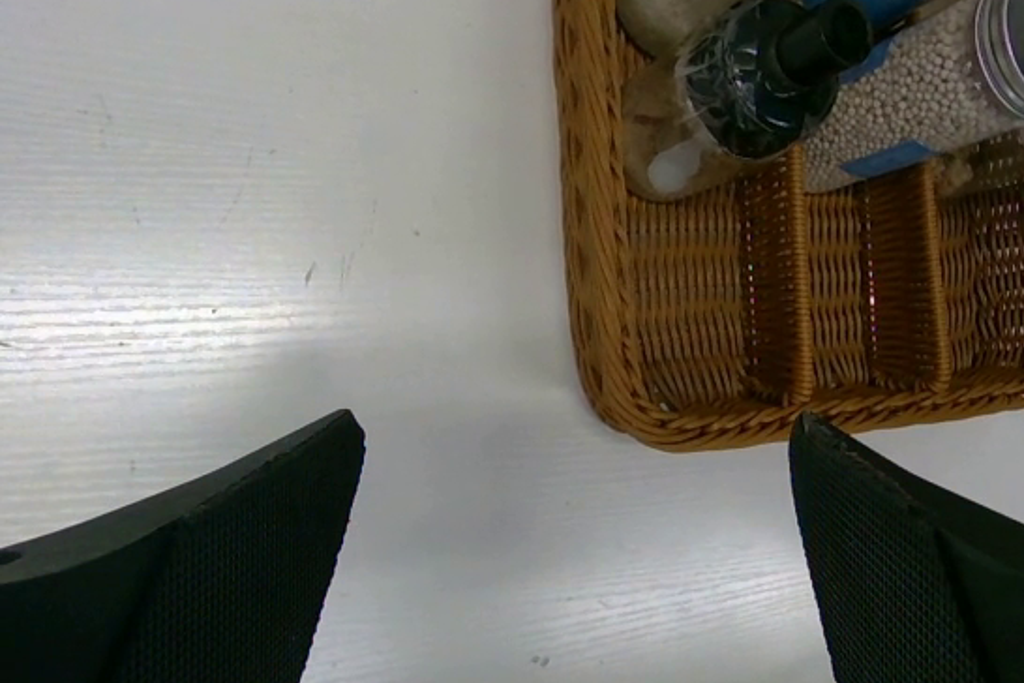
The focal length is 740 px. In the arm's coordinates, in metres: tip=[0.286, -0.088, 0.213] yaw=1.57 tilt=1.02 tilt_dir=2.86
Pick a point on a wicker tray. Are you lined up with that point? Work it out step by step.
Wicker tray: pixel (756, 303)
Spot straight below the gripper: (406, 404)
Gap right in the picture: about 0.174 m
Gap up in the picture: about 0.053 m
Picture right, in the arm's axes = (cos(yaw), sin(yaw)) = (cos(1.57), sin(1.57)) = (0.001, 1.000)
Picture up, in the arm's axes = (-sin(yaw), cos(yaw)) = (-1.000, 0.001)
Move = gap right * picture right + gap up * picture up = 0.174 * (0.001, 1.000) + 0.053 * (-1.000, 0.001) = (-0.053, 0.174) m
New position = tip + move = (0.286, -0.088) + (-0.053, 0.174) = (0.233, 0.086) m
Length of the move = sqrt((-0.053)^2 + 0.174^2) = 0.182 m
Lined up (within 0.02 m)? 0.182 >= 0.02, so no
